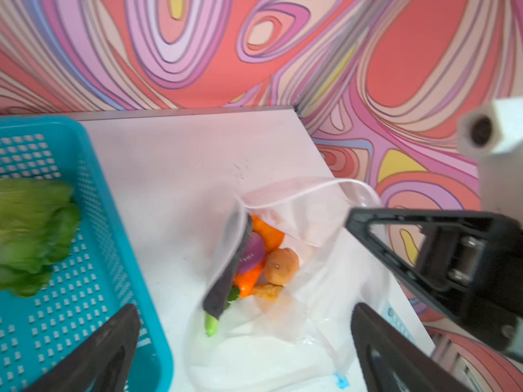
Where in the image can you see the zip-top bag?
(285, 325)

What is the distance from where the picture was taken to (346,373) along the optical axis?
1.400ft

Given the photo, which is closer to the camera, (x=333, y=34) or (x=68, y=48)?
(x=68, y=48)

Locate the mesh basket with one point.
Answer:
(106,203)

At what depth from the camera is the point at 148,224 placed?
0.37 meters

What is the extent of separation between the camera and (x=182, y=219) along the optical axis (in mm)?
404

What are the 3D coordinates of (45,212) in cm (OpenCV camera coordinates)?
(-25.2, 1.8, 23.6)

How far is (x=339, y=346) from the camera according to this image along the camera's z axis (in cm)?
44.2

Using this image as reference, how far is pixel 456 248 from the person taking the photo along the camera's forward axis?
152mm

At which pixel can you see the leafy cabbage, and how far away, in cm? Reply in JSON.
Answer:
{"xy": [4, 234], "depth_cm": 21.2}

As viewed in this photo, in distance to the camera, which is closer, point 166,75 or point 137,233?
point 137,233

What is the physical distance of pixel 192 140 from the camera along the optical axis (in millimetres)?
495

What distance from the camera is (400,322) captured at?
1.701 feet

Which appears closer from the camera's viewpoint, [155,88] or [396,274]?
[396,274]

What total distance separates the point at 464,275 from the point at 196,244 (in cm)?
35.3

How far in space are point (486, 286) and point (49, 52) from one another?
57.1 centimetres

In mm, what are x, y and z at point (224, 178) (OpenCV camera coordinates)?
(-85, -37, 489)

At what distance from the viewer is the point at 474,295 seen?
14.2cm

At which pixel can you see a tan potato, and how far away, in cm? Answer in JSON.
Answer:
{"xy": [281, 267], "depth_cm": 37.9}

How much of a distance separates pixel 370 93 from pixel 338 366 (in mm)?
603

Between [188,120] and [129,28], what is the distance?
0.639 feet
